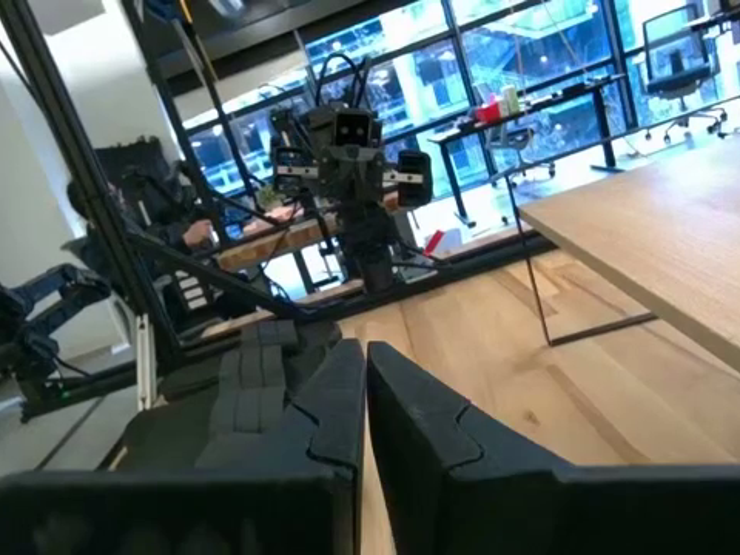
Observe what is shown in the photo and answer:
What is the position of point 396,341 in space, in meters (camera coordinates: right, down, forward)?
(0.030, 0.074, 0.588)

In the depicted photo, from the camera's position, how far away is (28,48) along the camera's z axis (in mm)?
617

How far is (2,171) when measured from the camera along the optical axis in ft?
10.26

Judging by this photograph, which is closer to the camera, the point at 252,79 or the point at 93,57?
the point at 93,57

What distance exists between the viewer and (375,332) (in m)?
0.63

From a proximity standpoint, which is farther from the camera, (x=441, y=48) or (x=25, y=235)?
(x=441, y=48)

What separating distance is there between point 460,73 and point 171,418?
3.87 metres

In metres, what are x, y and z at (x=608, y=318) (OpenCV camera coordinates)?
(0.221, 0.038, 0.486)

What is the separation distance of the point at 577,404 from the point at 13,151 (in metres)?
3.83

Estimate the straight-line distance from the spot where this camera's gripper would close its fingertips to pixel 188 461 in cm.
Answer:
43.4

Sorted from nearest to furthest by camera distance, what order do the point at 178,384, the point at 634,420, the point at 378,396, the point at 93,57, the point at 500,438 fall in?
the point at 500,438 → the point at 378,396 → the point at 634,420 → the point at 178,384 → the point at 93,57

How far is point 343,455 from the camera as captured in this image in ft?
0.20

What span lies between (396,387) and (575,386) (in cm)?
36.9

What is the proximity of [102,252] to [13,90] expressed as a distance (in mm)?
3295

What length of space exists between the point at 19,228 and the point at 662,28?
14.654 ft

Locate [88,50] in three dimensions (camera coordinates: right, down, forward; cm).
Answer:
(-168.1, -136.0, 284.2)

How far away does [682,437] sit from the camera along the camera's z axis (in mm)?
329

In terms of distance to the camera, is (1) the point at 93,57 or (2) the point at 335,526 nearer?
(2) the point at 335,526

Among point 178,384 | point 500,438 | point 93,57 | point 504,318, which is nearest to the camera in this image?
point 500,438

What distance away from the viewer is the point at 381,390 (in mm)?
86

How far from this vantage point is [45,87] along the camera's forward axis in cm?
63.3

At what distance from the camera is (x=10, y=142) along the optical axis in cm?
310.8

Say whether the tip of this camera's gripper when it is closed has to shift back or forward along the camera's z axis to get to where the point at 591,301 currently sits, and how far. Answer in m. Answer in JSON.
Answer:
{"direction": "forward", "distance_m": 0.418}

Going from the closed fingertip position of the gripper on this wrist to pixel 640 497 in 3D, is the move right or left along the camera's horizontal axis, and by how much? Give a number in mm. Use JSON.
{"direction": "right", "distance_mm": 18}

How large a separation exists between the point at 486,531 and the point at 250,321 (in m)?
0.79

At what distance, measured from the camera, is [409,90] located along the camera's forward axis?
3.91m

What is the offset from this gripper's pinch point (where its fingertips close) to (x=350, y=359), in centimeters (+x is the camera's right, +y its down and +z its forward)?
(-0.5, -0.3, -1.6)
